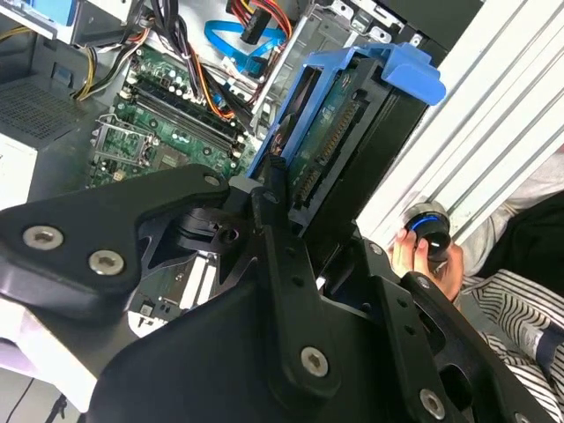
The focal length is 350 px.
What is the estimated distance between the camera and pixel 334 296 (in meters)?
0.121

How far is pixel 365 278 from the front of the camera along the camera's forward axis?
110mm

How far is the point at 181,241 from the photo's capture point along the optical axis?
105mm

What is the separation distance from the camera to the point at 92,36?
29.1 centimetres

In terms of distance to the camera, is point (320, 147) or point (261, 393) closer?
point (261, 393)

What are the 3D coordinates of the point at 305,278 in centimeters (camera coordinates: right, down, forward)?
(0.6, 1.6, 8.3)

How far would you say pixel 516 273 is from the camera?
0.749 metres

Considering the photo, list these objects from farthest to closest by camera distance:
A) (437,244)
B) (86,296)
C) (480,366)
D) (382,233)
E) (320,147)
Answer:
(382,233), (437,244), (320,147), (480,366), (86,296)

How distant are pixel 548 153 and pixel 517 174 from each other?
1.73 inches

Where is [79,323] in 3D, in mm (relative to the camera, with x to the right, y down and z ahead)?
(-37, 21, 64)

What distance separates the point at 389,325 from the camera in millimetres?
82

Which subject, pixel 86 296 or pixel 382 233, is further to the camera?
pixel 382 233

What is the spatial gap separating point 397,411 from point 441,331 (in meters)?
0.046

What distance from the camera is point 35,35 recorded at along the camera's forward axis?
1.326 feet

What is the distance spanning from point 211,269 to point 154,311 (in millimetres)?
139

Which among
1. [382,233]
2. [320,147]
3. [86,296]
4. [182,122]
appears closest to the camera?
[86,296]

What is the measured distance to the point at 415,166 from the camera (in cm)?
48.9

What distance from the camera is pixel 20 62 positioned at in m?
0.402

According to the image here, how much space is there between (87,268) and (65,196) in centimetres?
2.2

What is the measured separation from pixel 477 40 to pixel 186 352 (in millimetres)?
481

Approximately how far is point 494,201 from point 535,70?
0.181 meters

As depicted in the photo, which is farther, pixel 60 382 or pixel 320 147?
pixel 320 147

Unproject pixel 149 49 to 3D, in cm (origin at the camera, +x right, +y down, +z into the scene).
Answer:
(-15.2, -18.6, 40.4)
